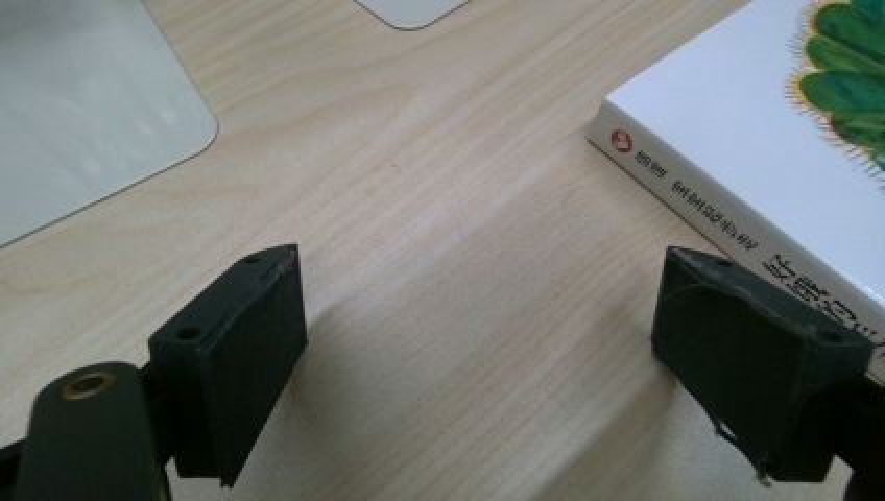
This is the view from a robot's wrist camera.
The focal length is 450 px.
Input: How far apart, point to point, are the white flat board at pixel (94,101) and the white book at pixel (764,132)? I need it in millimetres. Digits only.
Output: 188
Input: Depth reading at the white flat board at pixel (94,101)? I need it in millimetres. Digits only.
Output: 138
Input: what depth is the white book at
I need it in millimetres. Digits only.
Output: 109
